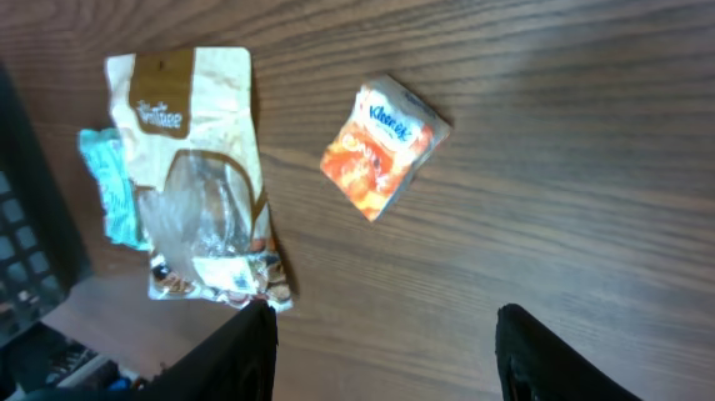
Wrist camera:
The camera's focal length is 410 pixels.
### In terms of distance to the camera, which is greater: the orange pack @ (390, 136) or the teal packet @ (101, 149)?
the teal packet

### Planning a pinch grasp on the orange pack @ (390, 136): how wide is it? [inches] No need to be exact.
2 inches

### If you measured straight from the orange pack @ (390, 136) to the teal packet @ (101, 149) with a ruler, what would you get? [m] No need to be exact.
0.33 metres

